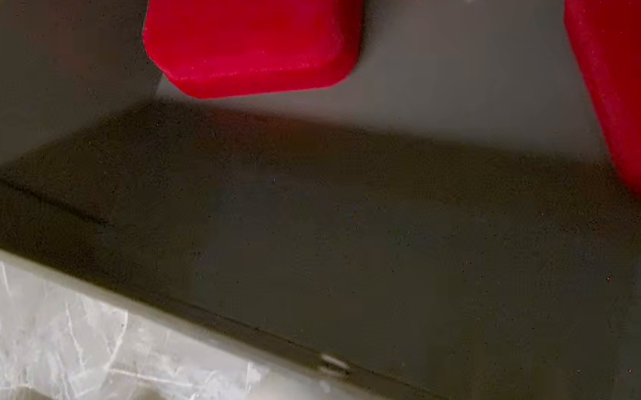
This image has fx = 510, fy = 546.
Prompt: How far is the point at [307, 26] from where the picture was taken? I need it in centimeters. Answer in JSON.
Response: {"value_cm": 13.2}

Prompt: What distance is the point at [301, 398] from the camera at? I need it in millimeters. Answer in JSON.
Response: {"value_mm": 88}

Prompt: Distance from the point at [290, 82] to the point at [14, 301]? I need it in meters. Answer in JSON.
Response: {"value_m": 0.333}

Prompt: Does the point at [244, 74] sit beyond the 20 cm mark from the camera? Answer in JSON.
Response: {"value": false}

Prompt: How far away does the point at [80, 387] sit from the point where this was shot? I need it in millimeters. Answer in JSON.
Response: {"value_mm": 326}

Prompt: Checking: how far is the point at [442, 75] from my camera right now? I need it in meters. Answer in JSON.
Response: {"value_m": 0.133}

